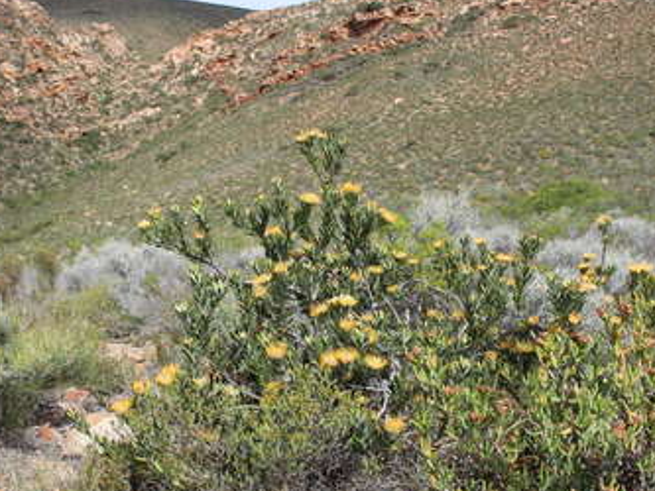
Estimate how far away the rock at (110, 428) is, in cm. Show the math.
Opposite edges: (87, 427), (129, 427)
Real size ≈ 25.0 cm
Size in the image = 129 − 87 = 42 px
Focal length ≈ 600 px
Depth = focal length × real size ÷ size in the image = 600 × 25.0 ÷ 42 = 357.1 cm
